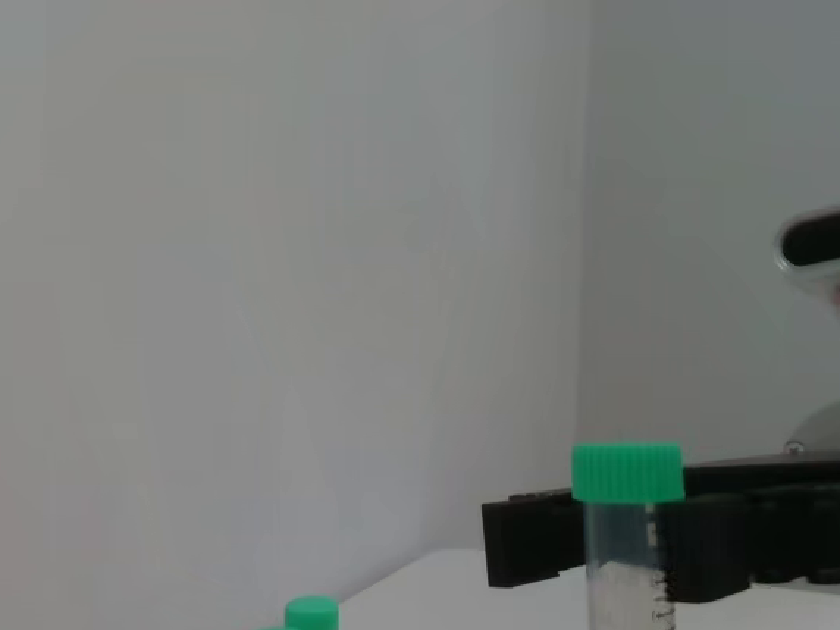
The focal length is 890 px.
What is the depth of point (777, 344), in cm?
99.7
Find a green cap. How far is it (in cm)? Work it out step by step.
Position in the image: (316, 616)
Edge pixels: (285, 618), (338, 618)
Apparent span = 338 - 285 = 53 px
Real span ~ 2.2 cm
Distance = focal length * real span / apparent span = 890 * 2.2 / 53 = 36.9 cm
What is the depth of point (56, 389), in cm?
48.9
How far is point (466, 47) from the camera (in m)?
0.861
